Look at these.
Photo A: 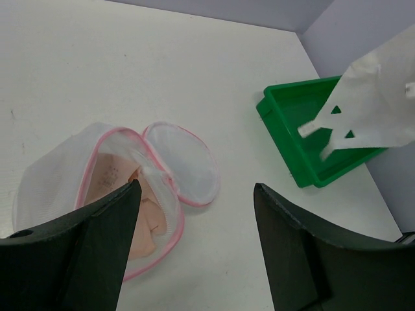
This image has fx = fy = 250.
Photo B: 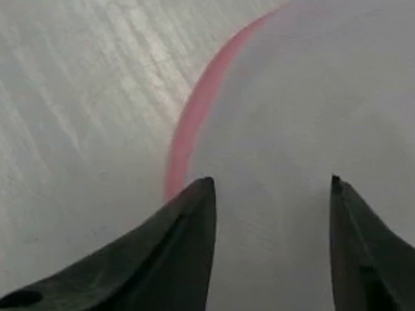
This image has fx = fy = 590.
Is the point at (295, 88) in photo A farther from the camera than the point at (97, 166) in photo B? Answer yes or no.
yes
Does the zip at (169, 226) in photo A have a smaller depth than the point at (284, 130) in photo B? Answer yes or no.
no
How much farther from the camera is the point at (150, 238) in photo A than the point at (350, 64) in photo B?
14.2 centimeters
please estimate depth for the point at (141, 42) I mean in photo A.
approx. 53.1 centimeters
